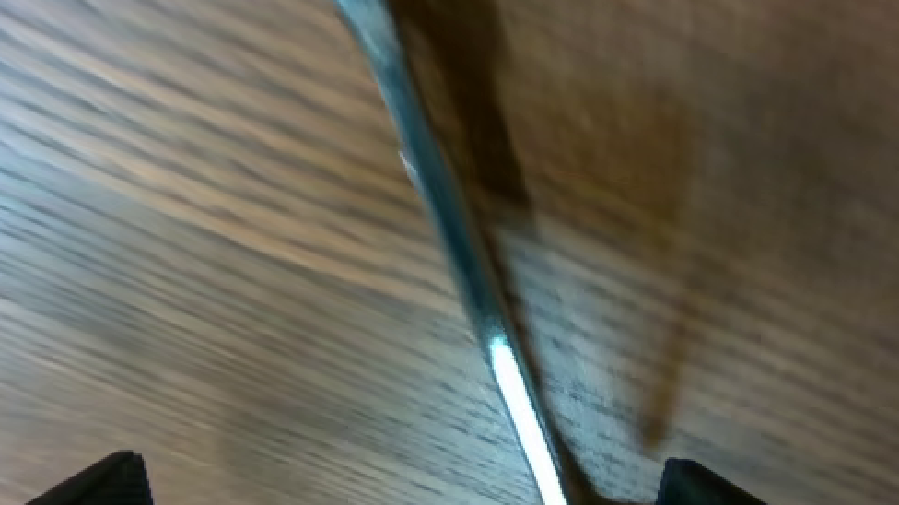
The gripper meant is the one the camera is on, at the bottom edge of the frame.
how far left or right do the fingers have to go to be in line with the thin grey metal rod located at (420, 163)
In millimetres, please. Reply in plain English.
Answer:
3 millimeters to the right to line up with the thin grey metal rod located at (420, 163).
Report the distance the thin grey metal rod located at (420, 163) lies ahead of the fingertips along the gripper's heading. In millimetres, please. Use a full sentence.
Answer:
The thin grey metal rod located at (420, 163) is 8 millimeters ahead.
